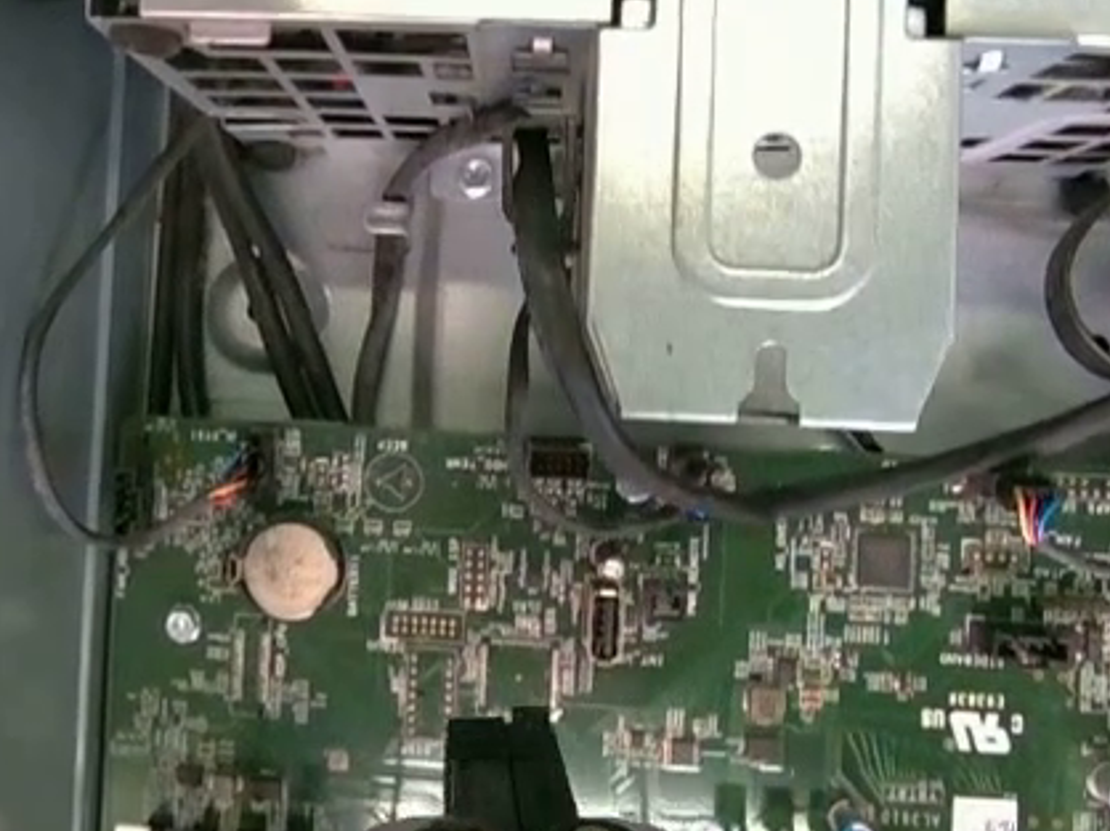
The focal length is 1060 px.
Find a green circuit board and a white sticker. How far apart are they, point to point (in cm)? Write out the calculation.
Green circuit board: pixel (877, 670), depth ≈ 21.6 cm
White sticker: pixel (983, 824), depth ≈ 21.3 cm
Difference across the image ≈ 3.8 cm
Depth difference = 21.6 - 21.3 = 0.3 cm
Total distance = sqrt(difference across the image^2 + depth difference^2) = sqrt(3.8^2 + 0.3^2) = 3.8 cm
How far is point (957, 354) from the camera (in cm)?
23.0
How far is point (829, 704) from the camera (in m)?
0.216
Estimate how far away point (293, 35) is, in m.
0.157
